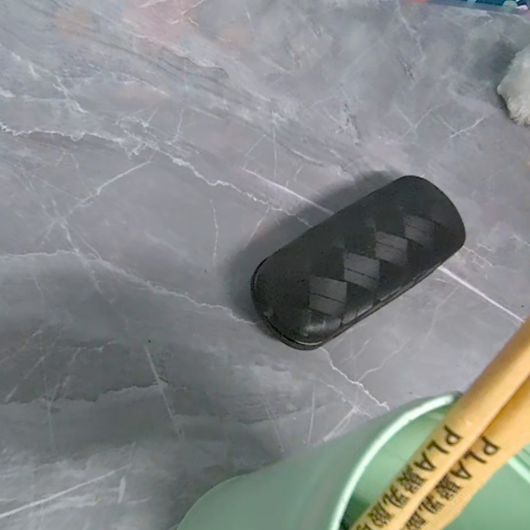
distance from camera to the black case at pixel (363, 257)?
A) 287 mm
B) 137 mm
A) 287 mm

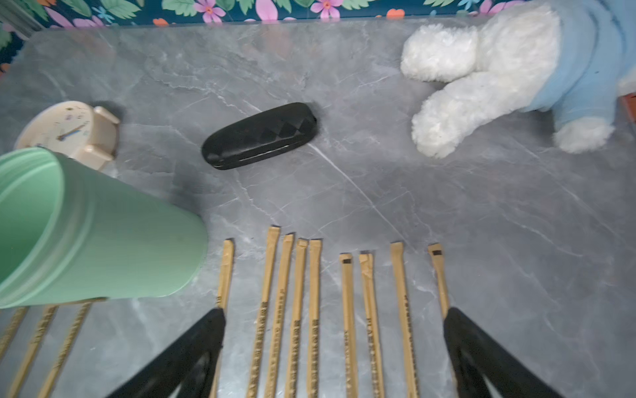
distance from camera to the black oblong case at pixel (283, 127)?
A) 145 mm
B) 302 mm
B) 302 mm

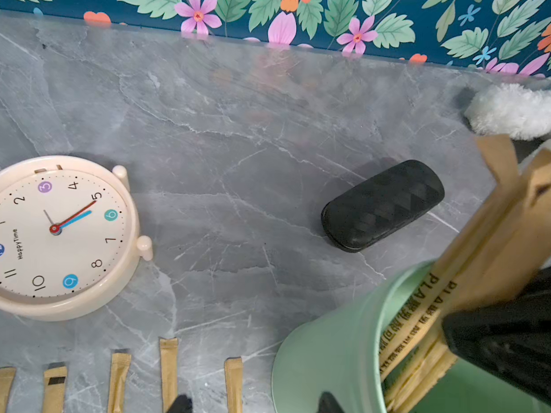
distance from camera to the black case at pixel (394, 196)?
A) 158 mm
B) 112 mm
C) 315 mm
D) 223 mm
C) 315 mm

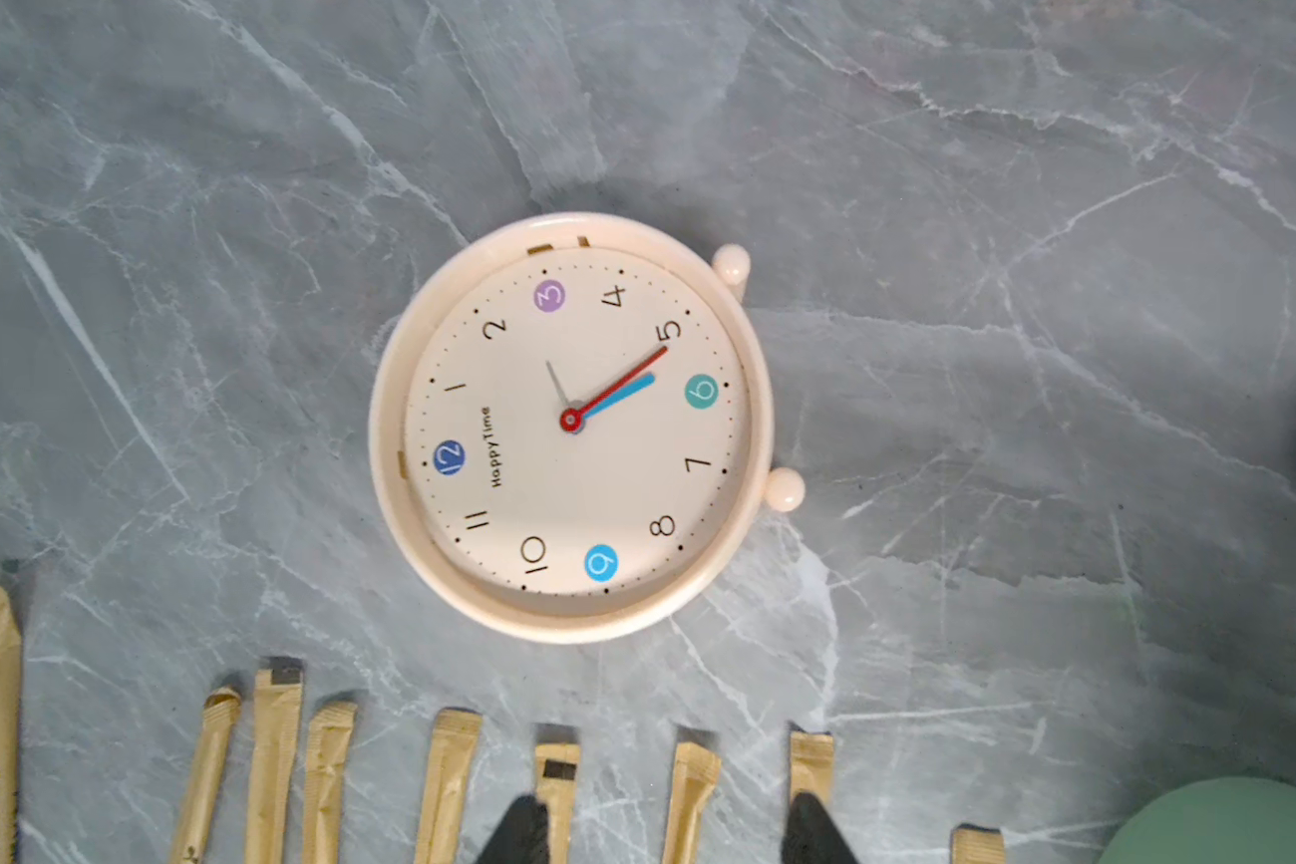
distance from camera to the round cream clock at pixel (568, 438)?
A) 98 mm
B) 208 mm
B) 208 mm

